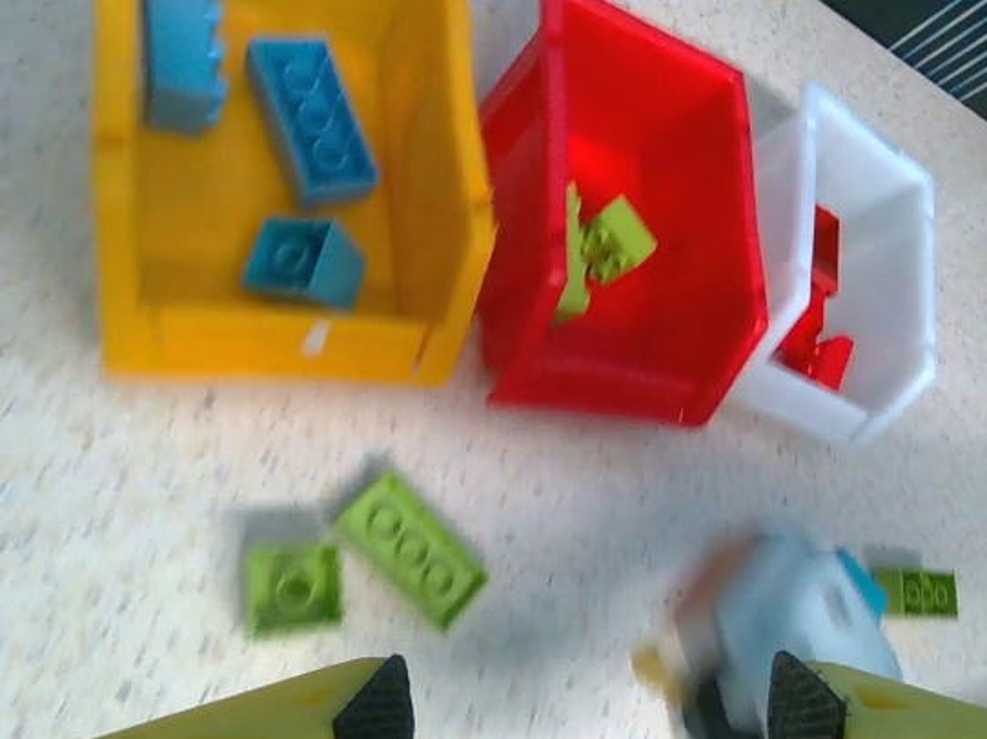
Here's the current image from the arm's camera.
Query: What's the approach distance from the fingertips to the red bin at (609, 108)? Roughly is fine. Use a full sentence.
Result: Counting only the direction the gripper points, the red bin at (609, 108) is ahead of the jaw tips by 34 cm.
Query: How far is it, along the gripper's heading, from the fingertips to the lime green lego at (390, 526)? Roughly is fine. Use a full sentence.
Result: The axial distance from the jaws to the lime green lego at (390, 526) is 17 cm.
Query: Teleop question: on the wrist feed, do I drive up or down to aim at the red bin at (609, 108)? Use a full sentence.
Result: Judging by the wrist camera, the tool tip reaches alignment with the red bin at (609, 108) by moving up.
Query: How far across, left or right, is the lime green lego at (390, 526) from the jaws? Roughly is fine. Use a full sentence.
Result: To line the gripper up with the lime green lego at (390, 526), it needs to move 8 cm left.
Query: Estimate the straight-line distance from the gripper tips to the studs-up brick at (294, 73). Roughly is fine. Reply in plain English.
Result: Distance from the fingertips to the studs-up brick at (294, 73): 29 cm.
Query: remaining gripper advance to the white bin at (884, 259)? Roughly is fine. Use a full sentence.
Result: Along the gripper's pointing direction, the white bin at (884, 259) lies ahead of the fingertips by 39 cm.
